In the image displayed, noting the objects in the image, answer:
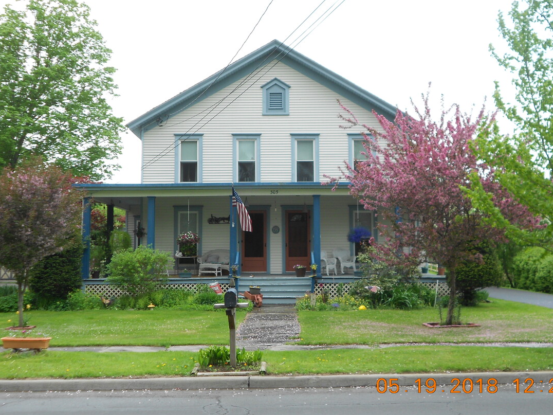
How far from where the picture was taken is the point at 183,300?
17.9m

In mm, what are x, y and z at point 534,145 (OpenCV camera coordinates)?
(4685, -1128, 9639)

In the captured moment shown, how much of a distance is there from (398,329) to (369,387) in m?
4.92

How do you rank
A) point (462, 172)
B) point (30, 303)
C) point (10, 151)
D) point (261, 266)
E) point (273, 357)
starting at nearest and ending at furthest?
point (273, 357) < point (462, 172) < point (30, 303) < point (261, 266) < point (10, 151)

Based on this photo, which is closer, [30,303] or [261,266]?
[30,303]

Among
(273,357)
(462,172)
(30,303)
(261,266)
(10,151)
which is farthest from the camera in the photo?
(10,151)

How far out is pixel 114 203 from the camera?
21.8 meters

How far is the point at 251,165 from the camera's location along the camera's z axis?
21.7m

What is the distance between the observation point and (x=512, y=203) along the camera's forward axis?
39.7 ft

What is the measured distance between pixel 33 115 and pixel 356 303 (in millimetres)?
18336

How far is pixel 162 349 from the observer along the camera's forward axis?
10756mm

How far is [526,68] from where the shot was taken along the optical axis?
9.79 metres

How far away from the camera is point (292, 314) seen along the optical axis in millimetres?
15785

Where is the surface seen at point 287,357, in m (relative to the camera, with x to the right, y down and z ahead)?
(0.19, 2.64, 9.49)

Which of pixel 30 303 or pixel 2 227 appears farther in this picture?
pixel 30 303

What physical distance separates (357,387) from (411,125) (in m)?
7.89

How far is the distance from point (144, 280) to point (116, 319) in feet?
8.76

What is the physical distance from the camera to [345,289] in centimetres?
1839

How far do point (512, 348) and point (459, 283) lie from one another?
7534 millimetres

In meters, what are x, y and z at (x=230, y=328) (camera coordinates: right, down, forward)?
(-0.75, 1.97, 8.79)

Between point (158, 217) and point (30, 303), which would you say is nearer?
point (30, 303)

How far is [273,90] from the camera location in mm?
21855

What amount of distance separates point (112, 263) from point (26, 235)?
16.3ft
